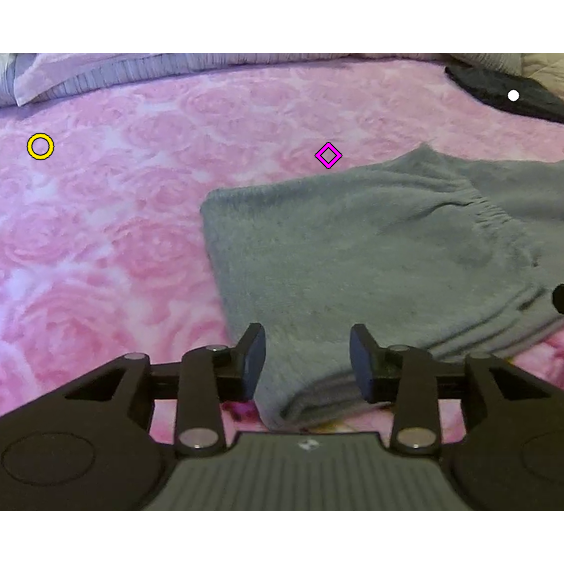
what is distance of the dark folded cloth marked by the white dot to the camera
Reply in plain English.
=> 26.2 in.
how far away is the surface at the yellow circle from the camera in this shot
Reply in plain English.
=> It's roughly 18.9 in from the lens.
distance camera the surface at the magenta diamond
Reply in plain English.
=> Around 18.2 in.
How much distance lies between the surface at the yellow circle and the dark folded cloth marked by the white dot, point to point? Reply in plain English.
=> 38.3 in or so.
